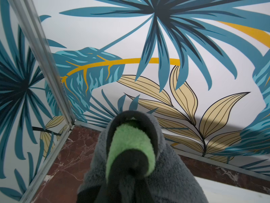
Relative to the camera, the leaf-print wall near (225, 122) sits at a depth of forty-one centimetres.
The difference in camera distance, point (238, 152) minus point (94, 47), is twenty-one centimetres.
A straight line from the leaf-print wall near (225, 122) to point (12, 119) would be sixty-five centimetres long.
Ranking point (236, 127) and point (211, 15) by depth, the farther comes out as point (236, 127).
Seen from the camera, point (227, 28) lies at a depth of twenty-four centimetres.
